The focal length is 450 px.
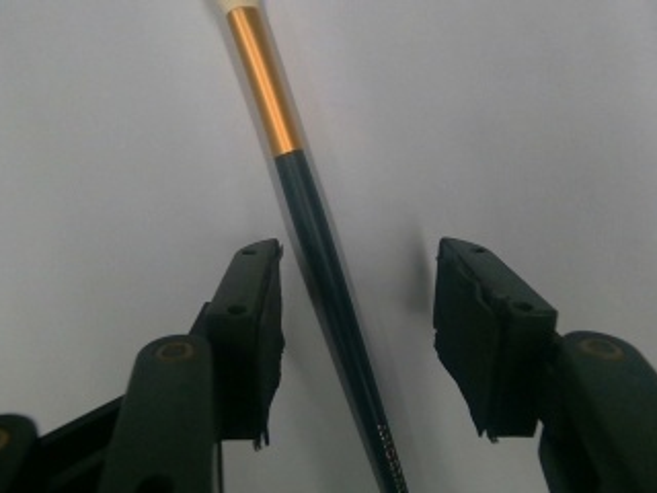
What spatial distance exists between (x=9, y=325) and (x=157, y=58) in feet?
0.27

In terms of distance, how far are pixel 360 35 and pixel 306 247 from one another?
54 mm

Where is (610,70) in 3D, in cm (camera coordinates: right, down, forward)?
(6.9, -4.3, 10.9)

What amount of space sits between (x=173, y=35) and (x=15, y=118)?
0.153 feet

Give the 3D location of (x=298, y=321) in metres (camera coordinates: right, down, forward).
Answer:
(-0.008, 0.020, 0.119)

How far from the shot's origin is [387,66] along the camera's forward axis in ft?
0.36

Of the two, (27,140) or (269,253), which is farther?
(27,140)

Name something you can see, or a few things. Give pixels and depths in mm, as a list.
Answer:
- handle (317,235): 112 mm

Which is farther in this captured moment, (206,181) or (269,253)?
(206,181)

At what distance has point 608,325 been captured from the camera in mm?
117

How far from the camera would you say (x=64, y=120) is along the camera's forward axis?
0.371 ft

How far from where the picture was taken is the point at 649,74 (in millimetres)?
109

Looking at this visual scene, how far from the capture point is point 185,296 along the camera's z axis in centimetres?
11.8

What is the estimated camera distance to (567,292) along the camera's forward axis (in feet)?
0.38

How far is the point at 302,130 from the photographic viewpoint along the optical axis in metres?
0.11

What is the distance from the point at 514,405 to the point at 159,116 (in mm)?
102

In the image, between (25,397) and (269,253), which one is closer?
(269,253)

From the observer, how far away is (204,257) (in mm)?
117
